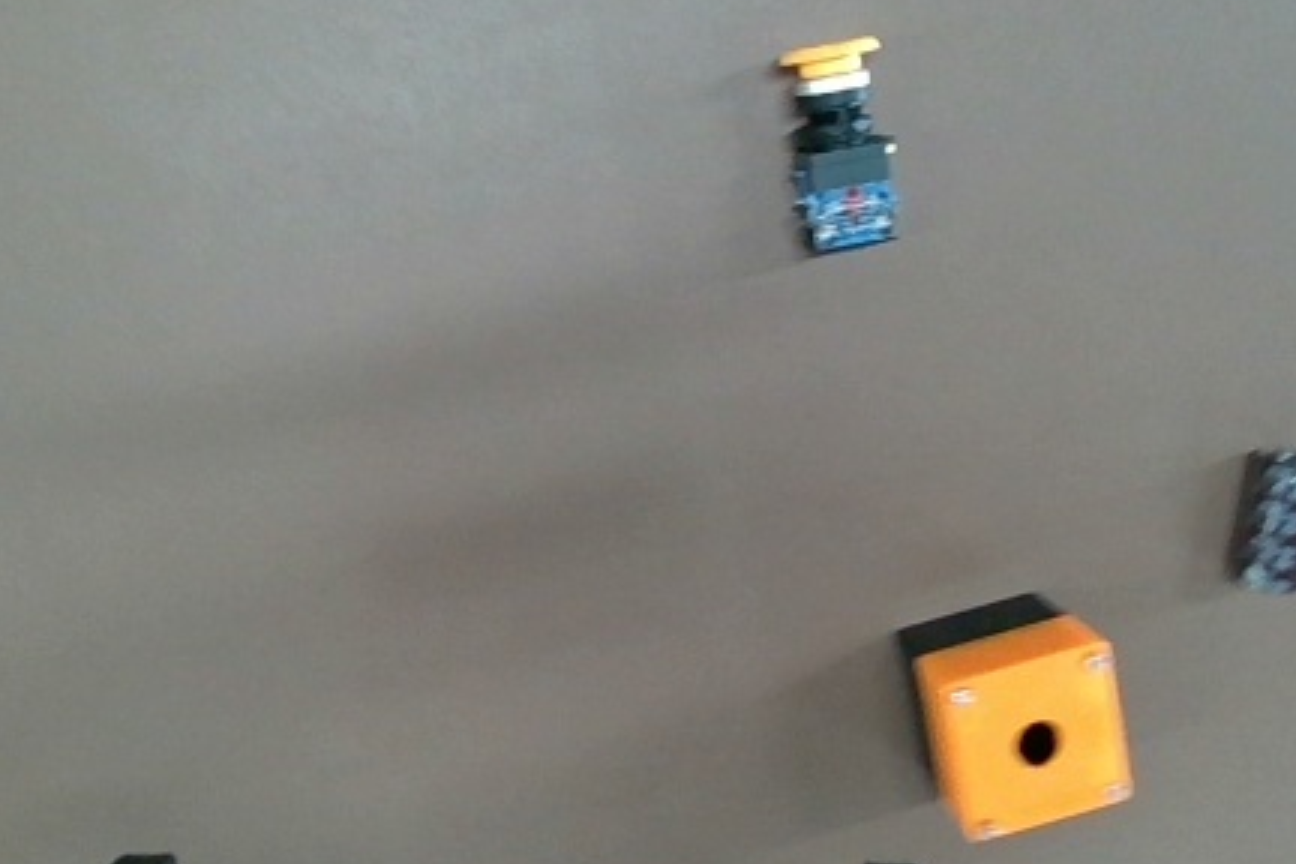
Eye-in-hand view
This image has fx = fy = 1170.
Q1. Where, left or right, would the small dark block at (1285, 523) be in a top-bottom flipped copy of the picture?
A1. right

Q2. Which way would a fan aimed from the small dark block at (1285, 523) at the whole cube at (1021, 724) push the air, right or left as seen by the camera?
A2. left

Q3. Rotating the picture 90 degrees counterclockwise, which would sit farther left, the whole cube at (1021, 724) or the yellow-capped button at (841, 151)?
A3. the yellow-capped button

